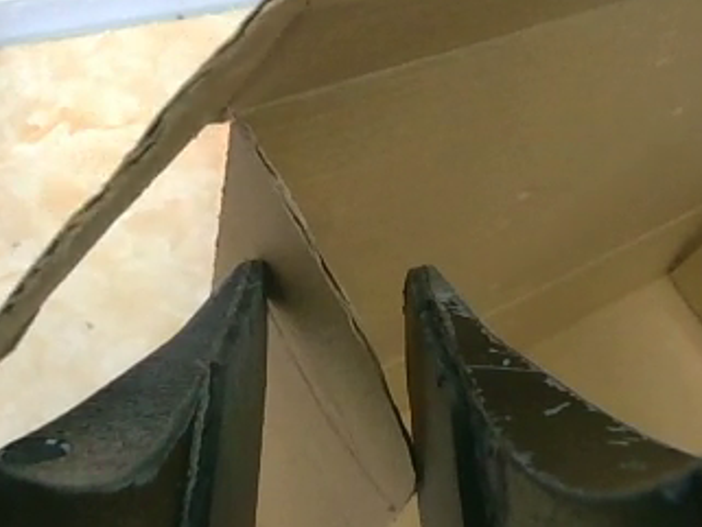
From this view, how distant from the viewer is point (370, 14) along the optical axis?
0.12m

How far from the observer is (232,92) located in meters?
0.12

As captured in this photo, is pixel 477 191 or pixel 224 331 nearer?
pixel 224 331

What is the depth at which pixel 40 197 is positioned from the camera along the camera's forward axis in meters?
0.43

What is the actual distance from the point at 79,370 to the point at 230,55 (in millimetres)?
305

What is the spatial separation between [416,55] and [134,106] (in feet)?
1.17

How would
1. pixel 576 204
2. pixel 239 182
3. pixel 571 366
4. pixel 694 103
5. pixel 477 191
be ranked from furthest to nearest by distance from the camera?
1. pixel 571 366
2. pixel 576 204
3. pixel 694 103
4. pixel 477 191
5. pixel 239 182

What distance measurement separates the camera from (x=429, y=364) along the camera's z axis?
0.359ft

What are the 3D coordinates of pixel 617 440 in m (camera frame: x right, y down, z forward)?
(0.024, 0.016, 0.079)

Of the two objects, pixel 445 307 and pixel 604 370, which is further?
pixel 604 370

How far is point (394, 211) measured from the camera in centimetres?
19.1

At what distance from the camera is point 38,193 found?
43.1 cm

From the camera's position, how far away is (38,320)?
0.40m

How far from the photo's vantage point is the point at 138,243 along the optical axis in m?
0.42

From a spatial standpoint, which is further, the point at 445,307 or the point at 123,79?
the point at 123,79

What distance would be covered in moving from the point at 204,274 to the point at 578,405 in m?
0.34

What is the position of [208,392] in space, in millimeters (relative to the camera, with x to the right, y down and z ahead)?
(-15, 14, 94)

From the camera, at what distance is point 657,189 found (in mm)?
284

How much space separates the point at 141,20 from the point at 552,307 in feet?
1.00

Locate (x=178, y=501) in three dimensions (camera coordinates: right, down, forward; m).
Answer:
(-0.013, 0.018, 0.068)

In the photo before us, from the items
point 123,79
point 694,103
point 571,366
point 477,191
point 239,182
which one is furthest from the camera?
point 123,79

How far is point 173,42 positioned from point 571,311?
278mm
